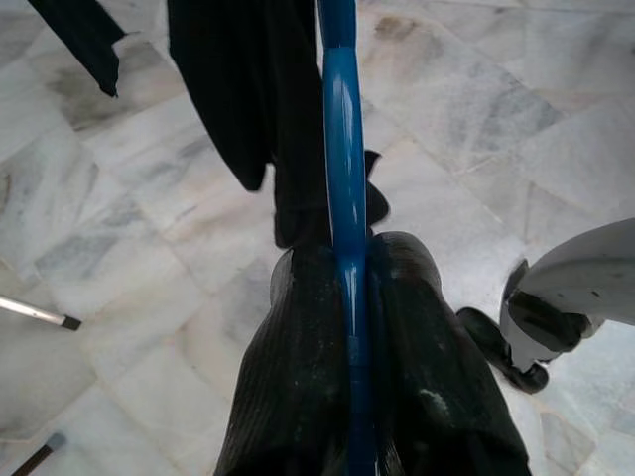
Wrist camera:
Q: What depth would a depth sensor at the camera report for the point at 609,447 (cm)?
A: 66.6
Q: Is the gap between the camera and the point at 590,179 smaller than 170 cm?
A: yep
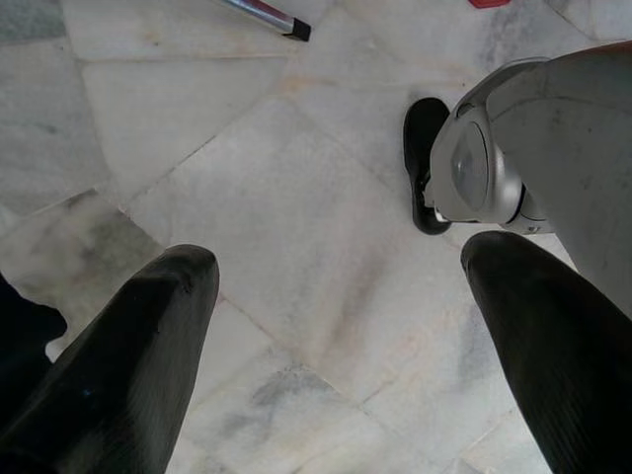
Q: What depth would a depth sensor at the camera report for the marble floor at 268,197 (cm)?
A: 60.2
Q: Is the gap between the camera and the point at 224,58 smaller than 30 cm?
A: nope
